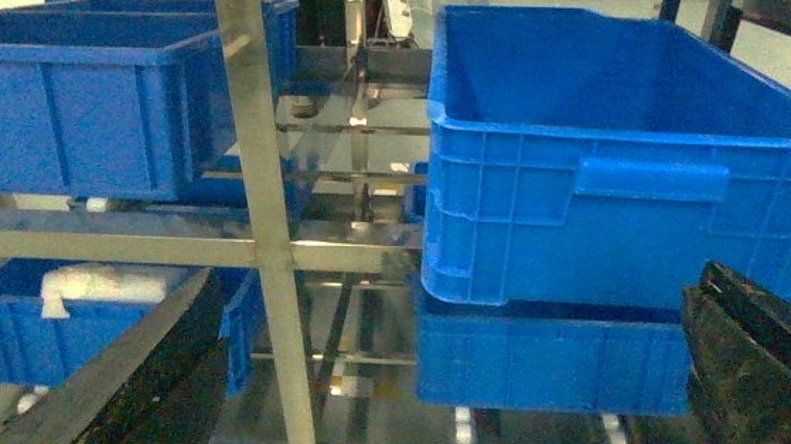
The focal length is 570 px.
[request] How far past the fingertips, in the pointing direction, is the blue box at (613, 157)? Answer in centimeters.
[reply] 27 cm.
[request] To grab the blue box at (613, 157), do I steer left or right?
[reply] Hmm, right.
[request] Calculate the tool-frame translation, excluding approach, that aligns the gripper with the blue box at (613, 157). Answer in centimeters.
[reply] It's 13 cm to the right and 15 cm down.
